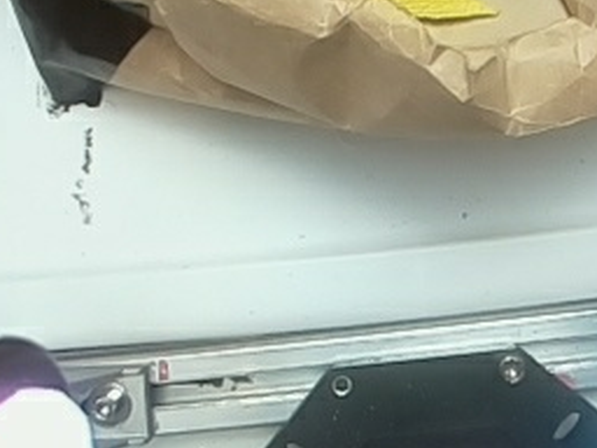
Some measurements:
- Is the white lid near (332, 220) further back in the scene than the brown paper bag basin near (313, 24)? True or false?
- True.
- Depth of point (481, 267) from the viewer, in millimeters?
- 306 mm.
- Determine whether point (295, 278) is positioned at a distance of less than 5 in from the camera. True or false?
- False.
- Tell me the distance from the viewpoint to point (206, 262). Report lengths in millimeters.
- 314 mm.
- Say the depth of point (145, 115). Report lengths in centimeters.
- 31 cm.
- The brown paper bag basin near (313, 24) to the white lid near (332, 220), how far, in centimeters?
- 14 cm.
